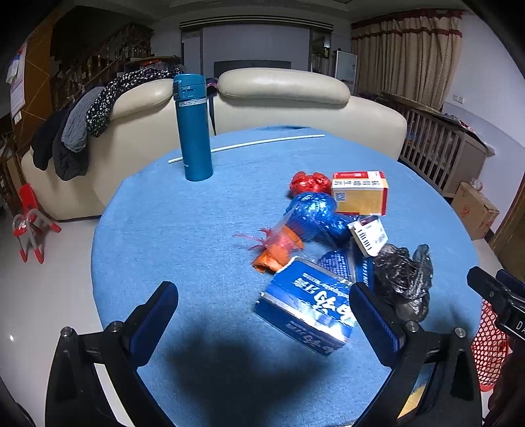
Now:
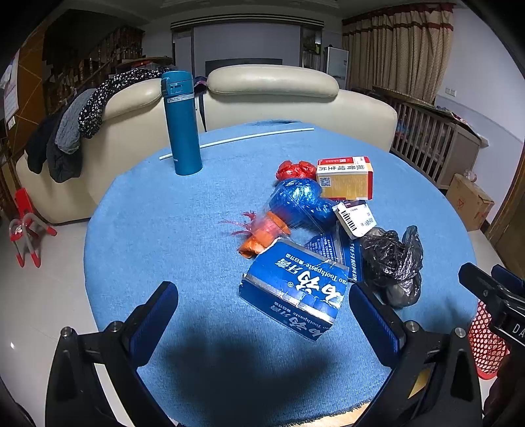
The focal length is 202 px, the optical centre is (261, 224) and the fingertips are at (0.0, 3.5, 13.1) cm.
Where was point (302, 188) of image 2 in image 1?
[317, 203]
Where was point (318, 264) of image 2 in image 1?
[334, 284]
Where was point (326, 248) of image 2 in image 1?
[340, 265]
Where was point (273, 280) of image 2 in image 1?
[291, 300]
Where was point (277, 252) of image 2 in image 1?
[294, 271]
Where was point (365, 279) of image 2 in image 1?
[375, 294]
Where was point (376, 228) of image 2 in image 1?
[388, 244]
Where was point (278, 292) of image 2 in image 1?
[295, 311]
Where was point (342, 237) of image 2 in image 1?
[355, 254]
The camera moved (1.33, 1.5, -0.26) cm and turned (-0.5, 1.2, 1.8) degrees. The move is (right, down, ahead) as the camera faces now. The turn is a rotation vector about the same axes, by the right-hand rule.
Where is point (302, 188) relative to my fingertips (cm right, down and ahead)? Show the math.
In image 1: (317, 203)
Lens distortion: small
Without the rotation = (317, 203) rotated by (0.5, -1.2, -1.8) degrees = (312, 200)
Disparity in y = 200 − 188 = 12 px
Pixels from centre = 200 − 224 = -24 px
Depth = (focal length × move down − pixels from centre × move ahead) ÷ disparity = (202 × 1.5 − (-24) × (-0.26)) ÷ 12 = (303 − 6.24) ÷ 12 = 296.76 ÷ 12 = 24.7 cm
Right of the camera ≈ 5.1 cm
Down from the camera ≈ -4.6 cm
Offset = (right, down, depth) − fingertips = (5.1, -4.6, 24.7) − (0.0, 3.5, 13.1) = (5.1, -8.1, 11.6) cm
Between the fingers? no
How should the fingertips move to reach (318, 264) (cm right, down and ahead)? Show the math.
In image 1: (334, 284)
Lens distortion: too large to triangulate
Estimated depth ≈ 17.3 cm
Right of the camera ≈ 5.1 cm
Down from the camera ≈ 3.5 cm
Offset = (right, down, depth) − fingertips = (5.1, 3.5, 17.3) − (0.0, 3.5, 13.1) = (5.1, 0.0, 4.2) cm
Between the fingers? no
